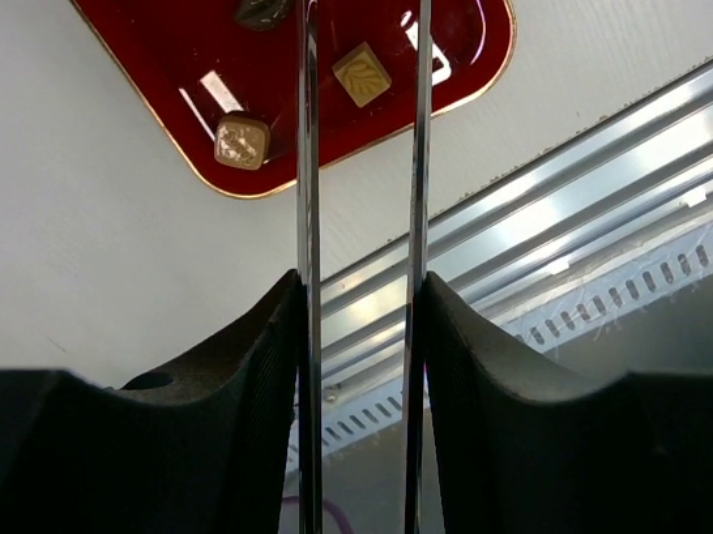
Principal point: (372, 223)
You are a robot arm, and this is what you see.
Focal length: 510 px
**How far and in which direction is the gold square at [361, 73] from the gripper's fingertips? Give it as x, y, z in cm using camera axes x right, y up, z backward.**
[-0.2, 8.6, -8.4]

